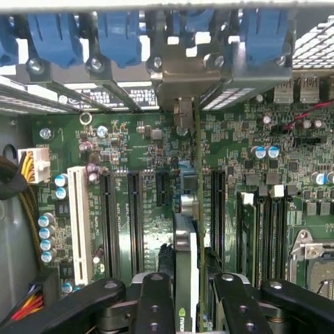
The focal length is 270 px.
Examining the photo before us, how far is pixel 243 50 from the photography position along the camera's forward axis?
0.291 feet

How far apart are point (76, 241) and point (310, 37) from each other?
186 mm

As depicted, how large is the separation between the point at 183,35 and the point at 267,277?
0.193 meters

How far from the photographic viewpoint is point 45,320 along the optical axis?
78mm

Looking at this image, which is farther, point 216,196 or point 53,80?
point 216,196

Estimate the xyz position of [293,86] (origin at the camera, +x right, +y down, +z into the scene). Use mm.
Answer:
(85, -54, 183)

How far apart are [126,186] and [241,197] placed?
0.086 m

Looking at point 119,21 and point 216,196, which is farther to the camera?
point 216,196

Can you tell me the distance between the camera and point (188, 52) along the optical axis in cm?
8.9

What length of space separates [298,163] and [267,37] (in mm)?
148

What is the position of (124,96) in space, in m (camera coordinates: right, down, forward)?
(-0.021, -0.034, 0.133)

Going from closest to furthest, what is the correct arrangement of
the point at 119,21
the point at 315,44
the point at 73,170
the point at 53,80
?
the point at 119,21 → the point at 53,80 → the point at 315,44 → the point at 73,170

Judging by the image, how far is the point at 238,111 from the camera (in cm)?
20.0

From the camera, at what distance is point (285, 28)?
0.076 m

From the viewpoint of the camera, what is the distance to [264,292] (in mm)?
96

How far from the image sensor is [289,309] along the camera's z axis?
8.9 centimetres

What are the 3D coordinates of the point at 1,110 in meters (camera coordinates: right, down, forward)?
(-0.096, -0.033, 0.159)

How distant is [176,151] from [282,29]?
0.435 feet

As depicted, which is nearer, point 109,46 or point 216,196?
point 109,46

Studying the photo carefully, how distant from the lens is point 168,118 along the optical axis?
201 millimetres

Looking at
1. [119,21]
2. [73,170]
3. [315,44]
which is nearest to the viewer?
[119,21]

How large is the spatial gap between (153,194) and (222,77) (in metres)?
0.128

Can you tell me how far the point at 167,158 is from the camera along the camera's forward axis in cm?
20.4
